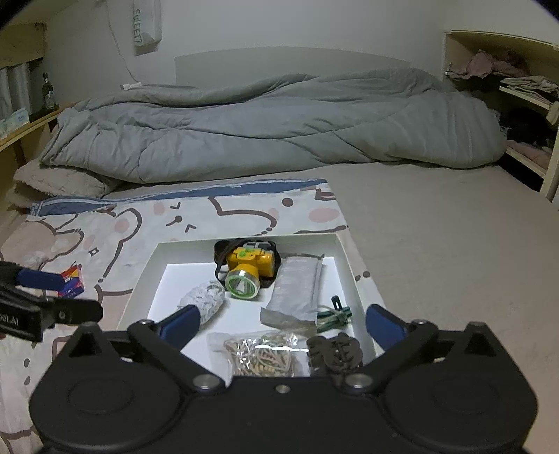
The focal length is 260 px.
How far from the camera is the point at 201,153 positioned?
71.4 cm

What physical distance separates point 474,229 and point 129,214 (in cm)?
84.0

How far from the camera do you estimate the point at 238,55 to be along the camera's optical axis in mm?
959

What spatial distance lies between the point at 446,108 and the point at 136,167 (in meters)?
1.150

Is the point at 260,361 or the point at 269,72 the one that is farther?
the point at 269,72

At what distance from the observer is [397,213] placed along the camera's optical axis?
576 mm

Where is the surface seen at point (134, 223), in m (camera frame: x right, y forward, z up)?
(-0.348, 0.530, 0.043)

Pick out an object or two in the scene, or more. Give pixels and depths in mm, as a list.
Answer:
- grey wrapped packet (297, 293): 359 mm
- white tray (146, 271): 377 mm
- yellow headlamp (248, 263): 382 mm
- small green clip (334, 316): 326 mm
- small colourful card (74, 280): 389 mm

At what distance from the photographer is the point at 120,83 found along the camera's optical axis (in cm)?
95.1

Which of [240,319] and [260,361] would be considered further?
[240,319]

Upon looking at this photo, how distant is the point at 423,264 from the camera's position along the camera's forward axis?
1.454 ft

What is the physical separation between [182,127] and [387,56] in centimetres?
105.6

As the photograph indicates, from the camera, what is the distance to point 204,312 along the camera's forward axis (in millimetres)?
328

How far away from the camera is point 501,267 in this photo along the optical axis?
0.413 m

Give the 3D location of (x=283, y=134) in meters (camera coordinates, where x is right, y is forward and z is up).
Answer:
(-0.004, 0.734, 0.323)

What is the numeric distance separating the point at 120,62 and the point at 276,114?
956mm

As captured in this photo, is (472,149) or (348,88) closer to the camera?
(472,149)

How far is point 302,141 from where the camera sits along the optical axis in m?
0.740
